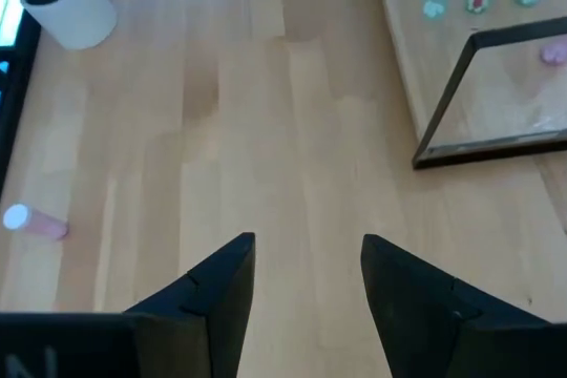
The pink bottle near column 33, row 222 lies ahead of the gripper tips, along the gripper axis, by 0.220 m.
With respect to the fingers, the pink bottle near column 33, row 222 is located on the left.
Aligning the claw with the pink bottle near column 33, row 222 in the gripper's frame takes 0.266 m left and 0.092 m down.
